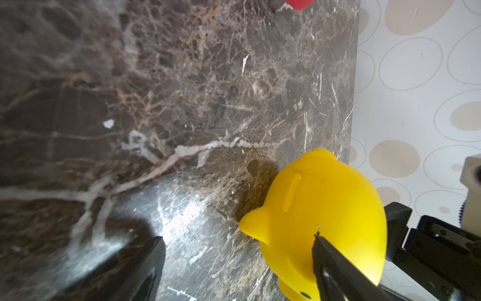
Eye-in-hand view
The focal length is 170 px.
(1) Moving forward 7 centimeters along where it's aimed, does the hand stay short of the yellow piggy bank seen at (321,198)? Write 1 for yes and 0 for no.
Solution: 0
(2) How far left/right must the TCP travel to sit in line with the yellow piggy bank seen at (321,198)?
Solution: About 6.0 centimeters right.
(3) Seen from my wrist camera, is the yellow piggy bank seen at (321,198) above or below my line, and how far?
Solution: Target offset 0.5 centimeters up.
